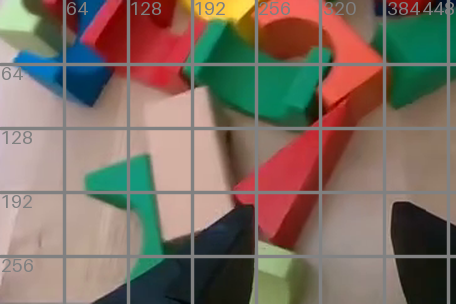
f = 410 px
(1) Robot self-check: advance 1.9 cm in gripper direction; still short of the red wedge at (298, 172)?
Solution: yes
